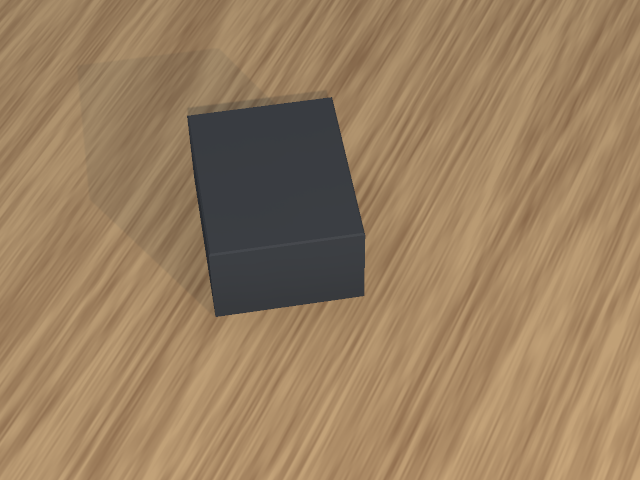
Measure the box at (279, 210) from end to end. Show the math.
Actual size ≈ 9.6 cm
Edges: (265, 106), (293, 305)
Size in the image = sqrt((293 - 265)^2 + (305 - 106)^2) = 201 px
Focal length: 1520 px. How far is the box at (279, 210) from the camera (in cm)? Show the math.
Distance = focal length * actual size / size in the image = 1520 * 9.6 / 201 = 72.6 cm
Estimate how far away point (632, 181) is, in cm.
74.7
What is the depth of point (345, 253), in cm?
67.7
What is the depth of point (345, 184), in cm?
68.7
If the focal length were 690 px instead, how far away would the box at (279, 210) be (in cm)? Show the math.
Distance = focal length * actual size / size in the image = 690 * 9.6 / 201 = 33.0 cm
